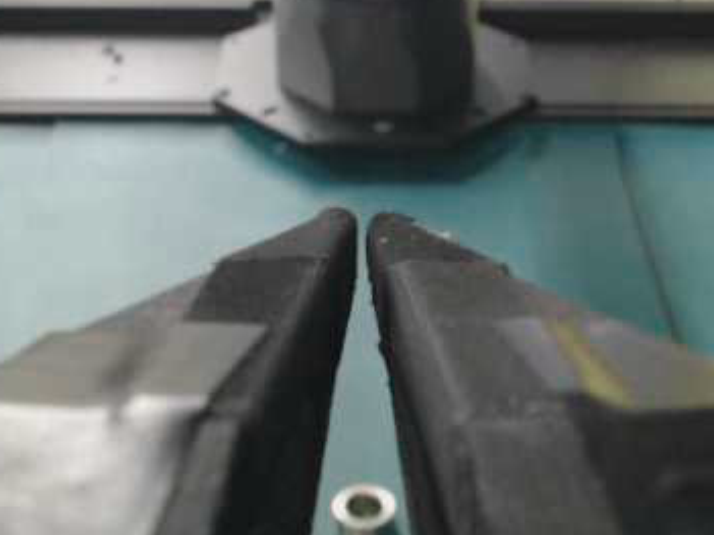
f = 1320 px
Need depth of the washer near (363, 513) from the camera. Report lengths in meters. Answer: 0.527m
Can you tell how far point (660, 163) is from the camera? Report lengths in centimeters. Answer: 75.9cm
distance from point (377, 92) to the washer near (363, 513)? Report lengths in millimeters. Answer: 288mm
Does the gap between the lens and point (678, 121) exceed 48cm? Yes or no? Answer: yes
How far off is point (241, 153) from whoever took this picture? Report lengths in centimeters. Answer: 76.6cm
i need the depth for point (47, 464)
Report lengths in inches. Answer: 2.8in
